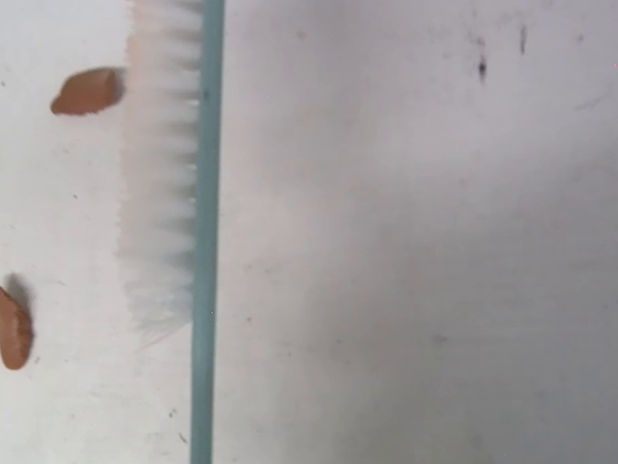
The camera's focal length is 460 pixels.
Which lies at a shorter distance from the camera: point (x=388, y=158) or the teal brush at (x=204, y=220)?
the teal brush at (x=204, y=220)
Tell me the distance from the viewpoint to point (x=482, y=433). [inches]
6.0 inches
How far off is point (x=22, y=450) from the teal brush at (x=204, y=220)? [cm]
13.6 centimeters
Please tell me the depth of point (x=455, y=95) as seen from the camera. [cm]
17.3 centimeters
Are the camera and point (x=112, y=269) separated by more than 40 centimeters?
no
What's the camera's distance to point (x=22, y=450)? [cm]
15.2 centimeters
